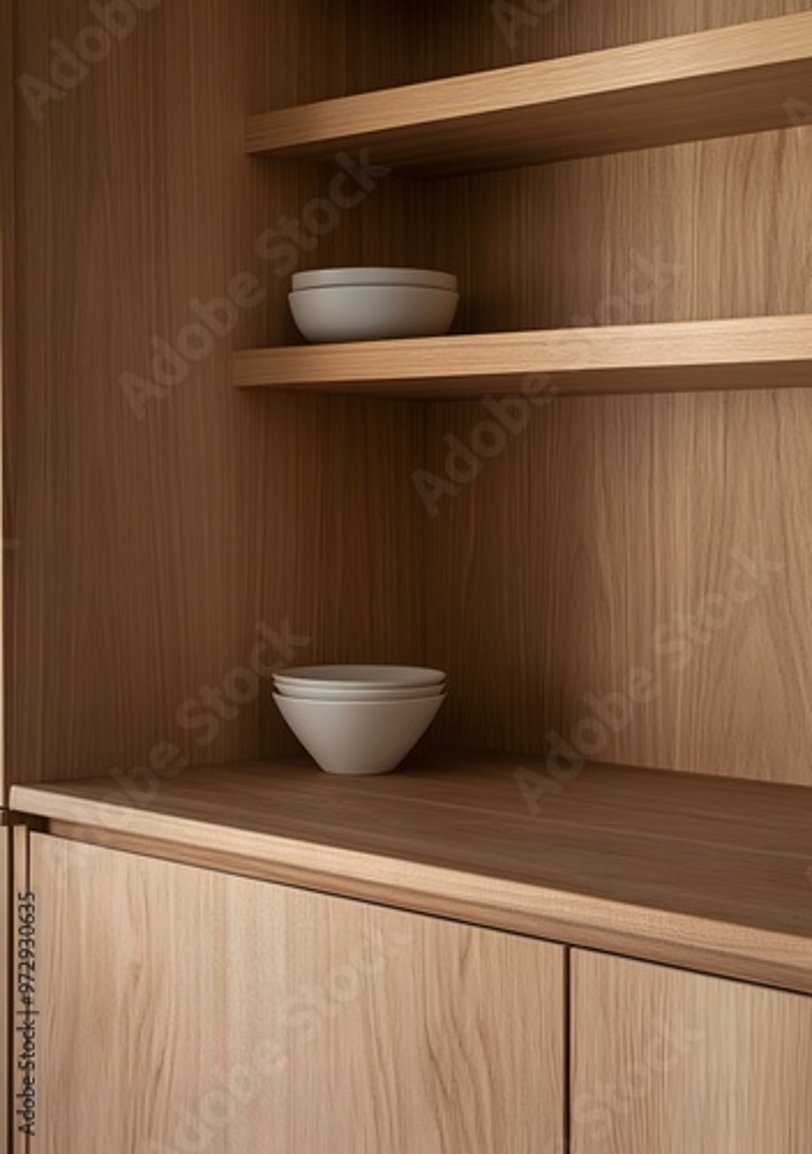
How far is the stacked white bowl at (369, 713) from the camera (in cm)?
199.2
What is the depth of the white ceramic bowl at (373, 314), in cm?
201.2
